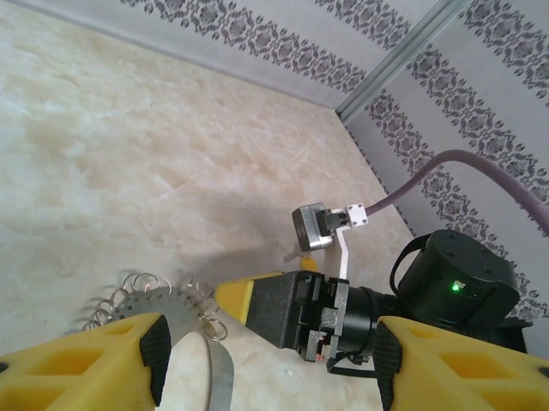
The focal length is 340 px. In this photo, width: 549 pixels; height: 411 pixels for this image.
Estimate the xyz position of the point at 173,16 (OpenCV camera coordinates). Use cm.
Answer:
(-14.8, -29.9, 52.1)

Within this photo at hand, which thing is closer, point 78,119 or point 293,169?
point 78,119

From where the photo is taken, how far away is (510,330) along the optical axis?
0.270m

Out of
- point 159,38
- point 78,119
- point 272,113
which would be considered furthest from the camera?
point 272,113

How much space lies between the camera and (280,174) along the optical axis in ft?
1.735

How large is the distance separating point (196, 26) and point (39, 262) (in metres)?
0.453

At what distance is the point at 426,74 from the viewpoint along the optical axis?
755 millimetres

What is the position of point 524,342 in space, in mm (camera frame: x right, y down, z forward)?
(197, 104, 257)

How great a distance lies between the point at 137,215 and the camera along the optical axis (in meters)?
0.335

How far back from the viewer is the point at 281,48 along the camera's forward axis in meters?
0.655

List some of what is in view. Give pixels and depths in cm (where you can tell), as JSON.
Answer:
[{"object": "keyring", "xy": [141, 306]}, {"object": "tiny yellow-orange key", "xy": [308, 260], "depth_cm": 44.1}]

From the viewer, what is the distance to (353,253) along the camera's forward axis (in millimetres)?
523

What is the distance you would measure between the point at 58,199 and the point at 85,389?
288 mm

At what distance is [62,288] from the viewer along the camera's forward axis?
0.844 ft

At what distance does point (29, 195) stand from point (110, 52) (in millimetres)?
262

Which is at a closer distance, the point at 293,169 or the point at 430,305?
the point at 430,305

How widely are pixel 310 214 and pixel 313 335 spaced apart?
0.099m

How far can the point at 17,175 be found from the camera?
28.6cm
